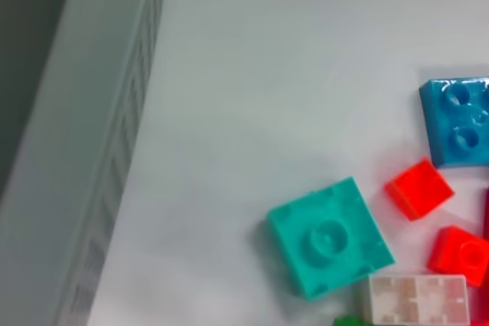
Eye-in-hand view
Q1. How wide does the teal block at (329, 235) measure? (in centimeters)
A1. roughly 3.3 centimeters

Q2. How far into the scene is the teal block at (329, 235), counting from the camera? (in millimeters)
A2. It's about 220 millimeters away.

